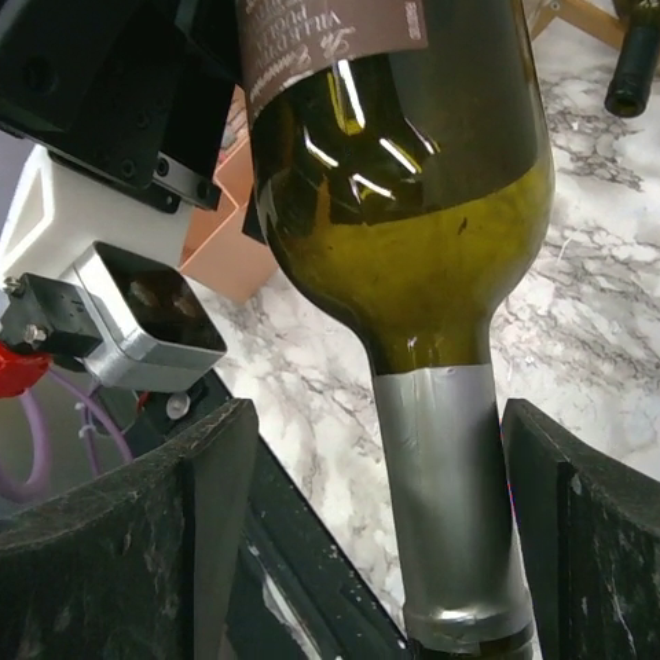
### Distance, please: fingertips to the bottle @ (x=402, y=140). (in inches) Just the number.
2.6

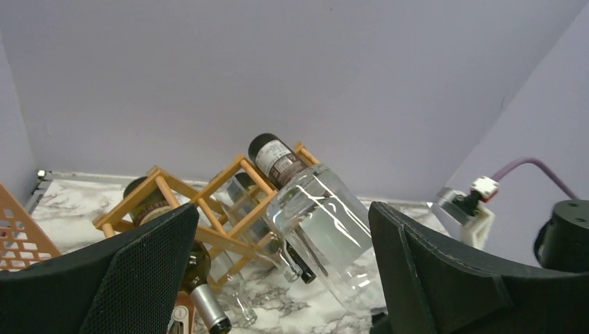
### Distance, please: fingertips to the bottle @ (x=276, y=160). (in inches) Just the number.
16.2

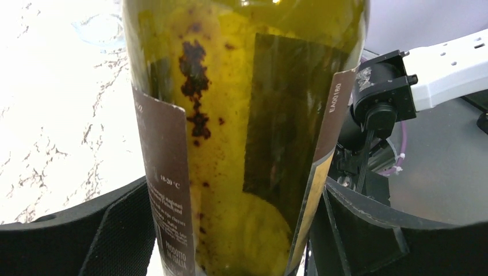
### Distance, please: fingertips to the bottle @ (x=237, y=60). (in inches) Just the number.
3.9

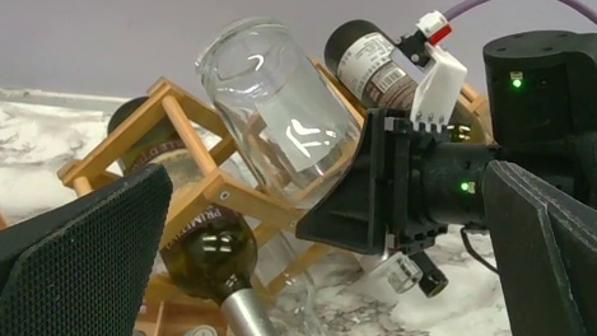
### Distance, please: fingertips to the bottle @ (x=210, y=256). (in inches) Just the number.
12.5

